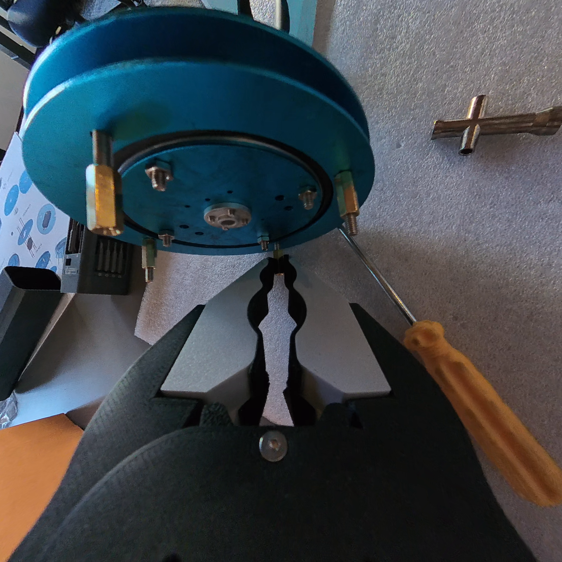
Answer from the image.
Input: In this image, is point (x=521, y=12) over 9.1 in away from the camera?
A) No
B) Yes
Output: A) No
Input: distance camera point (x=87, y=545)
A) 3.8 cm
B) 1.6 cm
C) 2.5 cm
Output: A) 3.8 cm
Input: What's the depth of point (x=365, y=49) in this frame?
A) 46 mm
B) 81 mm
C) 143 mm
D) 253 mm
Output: C) 143 mm
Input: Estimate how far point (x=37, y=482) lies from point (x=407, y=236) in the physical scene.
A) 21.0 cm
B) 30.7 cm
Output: B) 30.7 cm
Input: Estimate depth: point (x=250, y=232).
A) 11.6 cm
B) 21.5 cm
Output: A) 11.6 cm
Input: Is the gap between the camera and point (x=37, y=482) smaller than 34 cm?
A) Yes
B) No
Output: A) Yes
